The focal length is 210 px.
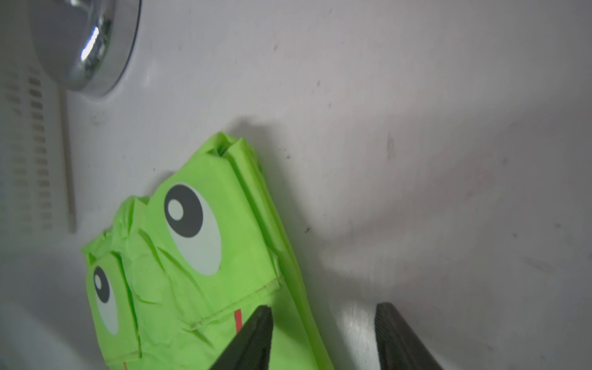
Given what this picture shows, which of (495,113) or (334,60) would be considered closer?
(495,113)

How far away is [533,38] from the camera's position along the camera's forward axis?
76 mm

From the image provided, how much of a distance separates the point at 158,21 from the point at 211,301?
0.20 metres

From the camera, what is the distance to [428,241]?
0.298 ft

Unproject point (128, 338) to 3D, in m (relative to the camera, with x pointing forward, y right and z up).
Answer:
(0.170, -0.141, -0.115)

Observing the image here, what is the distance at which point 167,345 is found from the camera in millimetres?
147

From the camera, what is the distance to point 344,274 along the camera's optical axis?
0.11 m

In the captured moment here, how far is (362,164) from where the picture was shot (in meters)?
0.10

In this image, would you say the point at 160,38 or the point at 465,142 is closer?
the point at 465,142

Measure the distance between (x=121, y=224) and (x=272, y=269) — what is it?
0.15 m

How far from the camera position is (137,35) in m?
0.17

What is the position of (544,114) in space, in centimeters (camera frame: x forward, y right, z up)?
(7.6, 8.9, 2.5)

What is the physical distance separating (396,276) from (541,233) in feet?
0.18

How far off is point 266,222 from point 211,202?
0.03 metres

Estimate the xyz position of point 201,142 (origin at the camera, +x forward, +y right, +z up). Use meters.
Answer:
(0.146, -0.069, 0.030)

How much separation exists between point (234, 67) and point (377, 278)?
0.14 m

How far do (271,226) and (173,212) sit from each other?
0.07 m

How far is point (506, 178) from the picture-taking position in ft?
0.26

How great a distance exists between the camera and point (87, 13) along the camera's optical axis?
0.17 metres

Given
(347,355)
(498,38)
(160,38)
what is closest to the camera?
(498,38)

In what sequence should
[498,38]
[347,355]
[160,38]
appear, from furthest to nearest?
1. [160,38]
2. [347,355]
3. [498,38]

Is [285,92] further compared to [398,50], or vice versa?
[285,92]

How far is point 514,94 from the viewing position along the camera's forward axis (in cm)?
7.9
